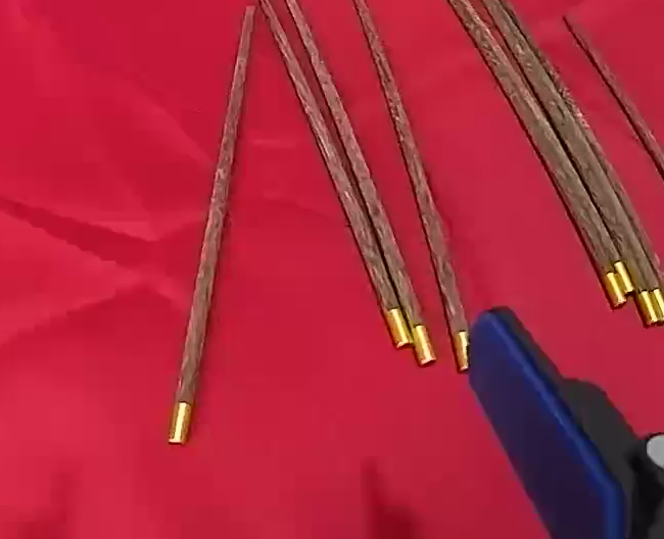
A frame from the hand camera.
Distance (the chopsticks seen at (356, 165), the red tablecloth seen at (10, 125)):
18 cm
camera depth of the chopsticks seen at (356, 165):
30 cm
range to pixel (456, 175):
30 cm
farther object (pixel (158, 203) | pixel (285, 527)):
pixel (158, 203)
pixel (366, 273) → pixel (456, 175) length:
7 cm
